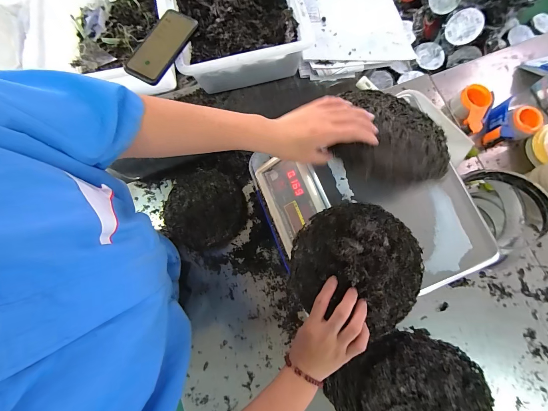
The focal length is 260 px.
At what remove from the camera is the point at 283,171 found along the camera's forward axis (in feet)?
1.707

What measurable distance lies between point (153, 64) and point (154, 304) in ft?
1.488

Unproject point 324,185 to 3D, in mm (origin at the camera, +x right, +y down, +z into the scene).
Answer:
(96, -37, 499)

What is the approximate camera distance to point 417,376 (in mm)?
406

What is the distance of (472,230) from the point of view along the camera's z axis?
1.416ft

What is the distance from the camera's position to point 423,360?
40.8cm

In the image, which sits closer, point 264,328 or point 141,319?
point 141,319

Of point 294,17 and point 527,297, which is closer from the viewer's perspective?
point 294,17

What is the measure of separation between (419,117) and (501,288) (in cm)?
56.8

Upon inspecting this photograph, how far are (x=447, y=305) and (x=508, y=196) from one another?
306 mm

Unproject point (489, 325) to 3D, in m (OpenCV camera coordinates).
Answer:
(0.547, 0.304, 0.665)

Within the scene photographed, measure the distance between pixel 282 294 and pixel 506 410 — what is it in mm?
597

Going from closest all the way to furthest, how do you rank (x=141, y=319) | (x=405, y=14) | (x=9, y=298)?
1. (x=9, y=298)
2. (x=141, y=319)
3. (x=405, y=14)

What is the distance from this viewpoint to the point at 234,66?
53.5 centimetres

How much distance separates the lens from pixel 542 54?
2.650ft

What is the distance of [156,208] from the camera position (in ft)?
2.410

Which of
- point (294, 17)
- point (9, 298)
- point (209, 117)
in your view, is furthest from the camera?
point (294, 17)

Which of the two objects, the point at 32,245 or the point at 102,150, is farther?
the point at 102,150

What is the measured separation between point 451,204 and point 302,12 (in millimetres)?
469

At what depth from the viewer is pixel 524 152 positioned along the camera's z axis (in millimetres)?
758

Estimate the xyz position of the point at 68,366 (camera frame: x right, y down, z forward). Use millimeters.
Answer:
(-160, 126, 205)

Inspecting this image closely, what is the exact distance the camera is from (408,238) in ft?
1.347

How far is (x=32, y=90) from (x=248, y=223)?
20.67 inches
